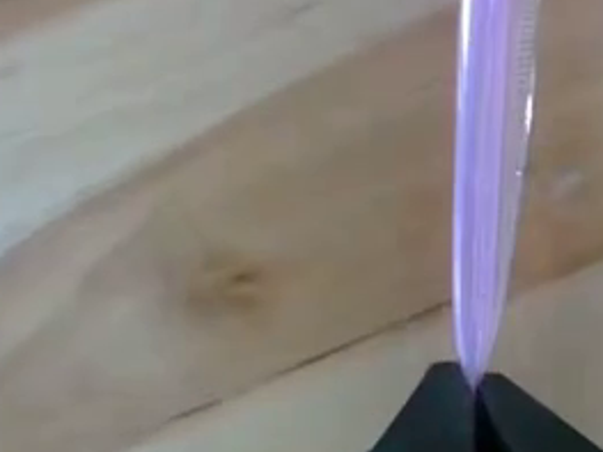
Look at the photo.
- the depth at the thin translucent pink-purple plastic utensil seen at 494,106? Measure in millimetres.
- 107mm
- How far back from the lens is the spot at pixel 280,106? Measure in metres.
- 0.115m
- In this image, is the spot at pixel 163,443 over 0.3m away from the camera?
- no
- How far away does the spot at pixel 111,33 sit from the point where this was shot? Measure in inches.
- 4.7in
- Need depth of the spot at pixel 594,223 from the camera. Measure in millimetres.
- 107mm
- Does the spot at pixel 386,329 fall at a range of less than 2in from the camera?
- no
